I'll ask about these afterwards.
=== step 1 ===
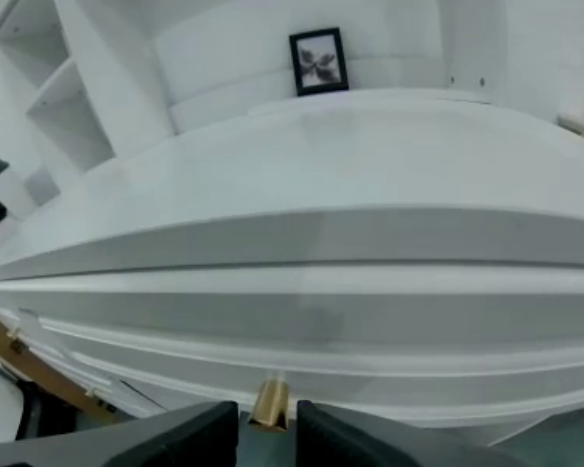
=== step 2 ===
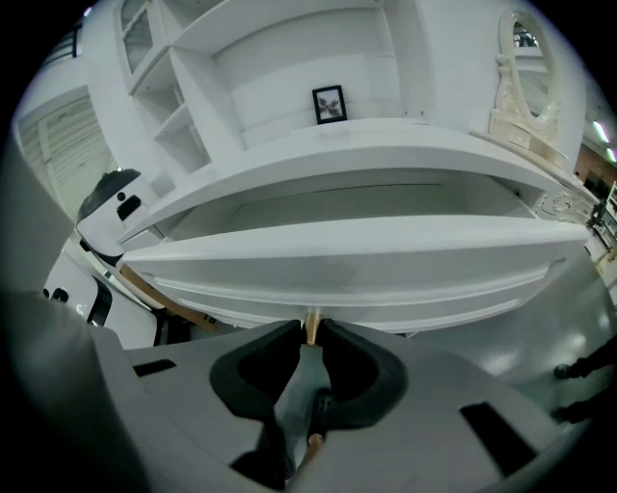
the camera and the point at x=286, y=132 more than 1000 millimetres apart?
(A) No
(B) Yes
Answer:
(A)
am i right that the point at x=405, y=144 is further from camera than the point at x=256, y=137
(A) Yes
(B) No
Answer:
(B)
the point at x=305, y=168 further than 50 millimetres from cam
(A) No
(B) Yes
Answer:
(B)
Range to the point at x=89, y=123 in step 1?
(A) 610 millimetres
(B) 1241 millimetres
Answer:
(A)
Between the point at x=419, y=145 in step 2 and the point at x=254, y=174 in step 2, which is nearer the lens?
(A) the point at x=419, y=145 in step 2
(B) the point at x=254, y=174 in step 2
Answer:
(A)
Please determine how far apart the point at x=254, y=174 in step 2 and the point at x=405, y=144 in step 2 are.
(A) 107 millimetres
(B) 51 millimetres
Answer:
(A)
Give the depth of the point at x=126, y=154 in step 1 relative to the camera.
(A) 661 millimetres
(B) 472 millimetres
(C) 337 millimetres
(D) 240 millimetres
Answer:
(B)
